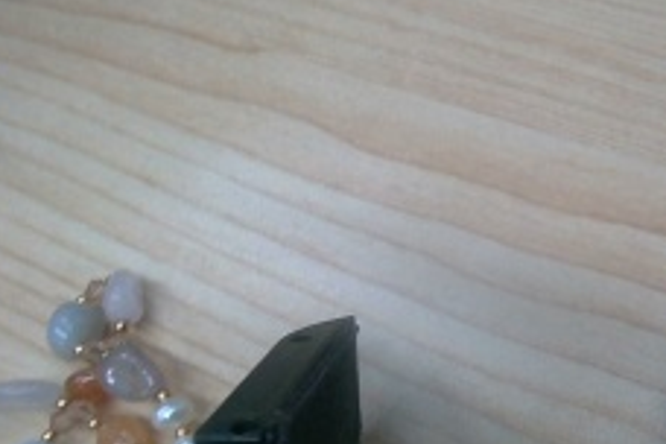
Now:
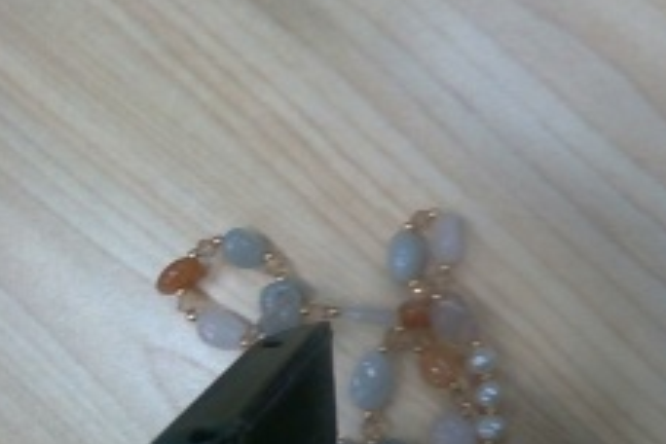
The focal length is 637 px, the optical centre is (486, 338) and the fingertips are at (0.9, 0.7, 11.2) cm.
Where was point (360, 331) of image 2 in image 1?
[10, 422]
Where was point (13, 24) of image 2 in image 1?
out of view
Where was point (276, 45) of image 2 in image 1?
out of view
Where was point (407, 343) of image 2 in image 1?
[77, 419]
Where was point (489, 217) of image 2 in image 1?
[182, 273]
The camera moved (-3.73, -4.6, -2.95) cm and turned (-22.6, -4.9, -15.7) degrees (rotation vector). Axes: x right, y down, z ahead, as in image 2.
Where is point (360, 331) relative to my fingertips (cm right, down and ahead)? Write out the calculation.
In image 1: (10, 422)
Lens distortion: small
With the camera's turn undone = (10, 422) rotated by (22.6, 4.9, 15.7) degrees = (92, 43)
Disparity in y = 43 − 331 = -288 px
Pixels from centre = 43 − 338 = -295 px
Depth = (focal length × move down − pixels from centre × move ahead) ÷ disparity = (637 × (-4.6) − (-295) × (-2.95)) ÷ (-288) = (-2930.2 − 870.25) ÷ (-288) = -3800.45 ÷ (-288) = 13.2 cm
Right of the camera = (x − centre x) × depth ÷ focal length = (360 − 486) × 13.2 ÷ 637 = -2.6 cm
Down from the camera = (y − centre y) × depth ÷ focal length = (331 − 338) × 13.2 ÷ 637 = -0.1 cm
From the fingertips = (right, down, depth) − fingertips = (-2.6, -0.1, 13.2) − (0.9, 0.7, 11.2) = (-3.5, -0.8, 2.0) cm
Would closing now pinch that exact spot? no
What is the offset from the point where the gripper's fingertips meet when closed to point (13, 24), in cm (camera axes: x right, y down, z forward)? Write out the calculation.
In image 1: out of view, so can't triangulate
Estimated depth ≈ 14.4 cm
Right of the camera = (x − centre x) × depth ÷ focal length = (13 − 486) × 14.4 ÷ 637 = -10.7 cm
Down from the camera = (y − centre y) × depth ÷ focal length = (24 − 338) × 14.4 ÷ 637 = -7.1 cm
From the fingertips = (right, down, depth) − fingertips = (-10.7, -7.1, 14.4) − (0.9, 0.7, 11.2) = (-11.6, -7.8, 3.2) cm
Would closing now pinch that exact spot? no
